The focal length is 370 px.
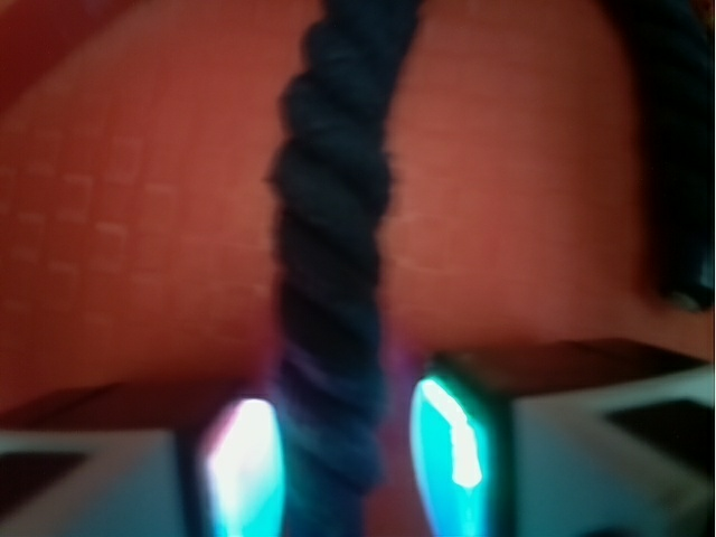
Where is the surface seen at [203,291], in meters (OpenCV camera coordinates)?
(-0.025, 0.003, 0.068)

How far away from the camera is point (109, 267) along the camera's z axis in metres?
0.066

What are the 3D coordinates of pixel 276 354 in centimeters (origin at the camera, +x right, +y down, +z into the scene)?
(-1.1, 1.4, 6.3)

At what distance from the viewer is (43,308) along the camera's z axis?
0.217 feet

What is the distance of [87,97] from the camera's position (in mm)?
65

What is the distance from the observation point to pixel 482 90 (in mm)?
69

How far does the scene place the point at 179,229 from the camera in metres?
0.067

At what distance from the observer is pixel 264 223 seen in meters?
0.067

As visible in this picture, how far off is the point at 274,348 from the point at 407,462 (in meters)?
0.031

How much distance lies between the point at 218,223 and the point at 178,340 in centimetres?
2.3

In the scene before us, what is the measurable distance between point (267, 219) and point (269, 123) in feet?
0.059

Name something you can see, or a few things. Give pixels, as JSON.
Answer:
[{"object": "blue rope", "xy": [329, 279]}]

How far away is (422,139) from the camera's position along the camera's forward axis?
6.9cm

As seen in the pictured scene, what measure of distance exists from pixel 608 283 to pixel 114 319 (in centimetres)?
9.5

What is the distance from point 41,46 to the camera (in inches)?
2.55
